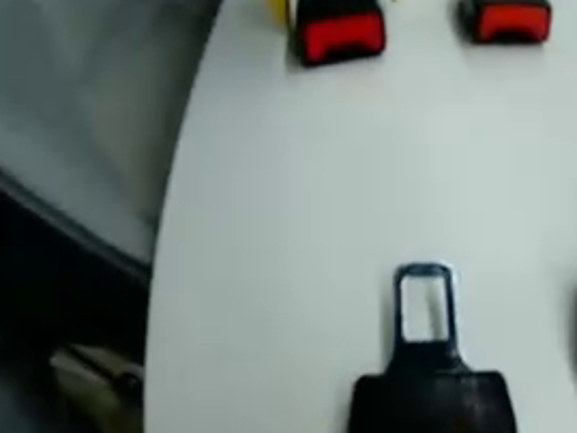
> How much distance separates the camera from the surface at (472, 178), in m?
0.184
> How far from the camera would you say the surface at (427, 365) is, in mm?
132
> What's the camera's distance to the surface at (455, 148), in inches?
7.7
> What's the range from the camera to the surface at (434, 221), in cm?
17.5
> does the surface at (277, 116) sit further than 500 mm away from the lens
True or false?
False
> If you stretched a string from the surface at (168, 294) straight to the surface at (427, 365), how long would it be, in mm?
107
